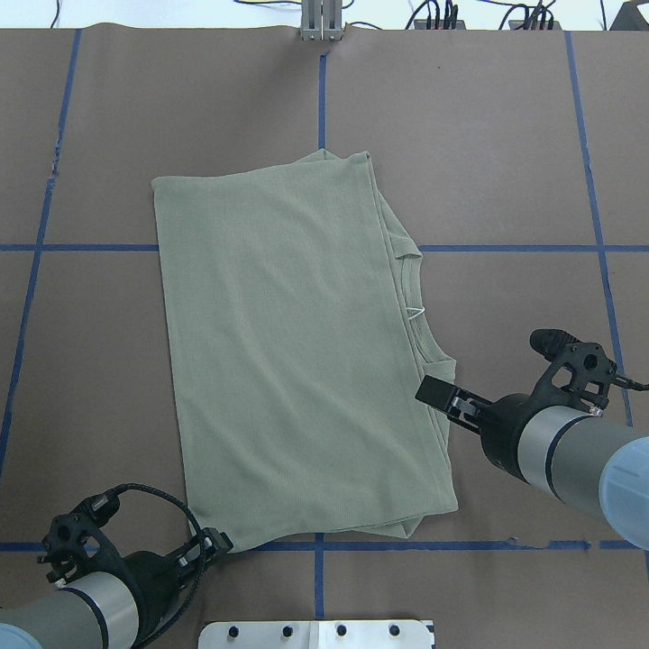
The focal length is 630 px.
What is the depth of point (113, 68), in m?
0.997
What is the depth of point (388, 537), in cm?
76.1
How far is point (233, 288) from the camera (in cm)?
85.9
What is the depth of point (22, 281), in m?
0.874
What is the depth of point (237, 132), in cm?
97.1
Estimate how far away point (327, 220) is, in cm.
90.3
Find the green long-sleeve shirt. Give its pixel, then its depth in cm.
(302, 351), 83.2 cm
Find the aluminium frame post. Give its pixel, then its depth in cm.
(322, 20), 99.3 cm
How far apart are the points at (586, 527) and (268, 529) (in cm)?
38.5
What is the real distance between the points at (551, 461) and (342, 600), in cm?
36.4
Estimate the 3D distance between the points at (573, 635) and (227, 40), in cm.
98.8
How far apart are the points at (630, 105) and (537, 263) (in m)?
0.326
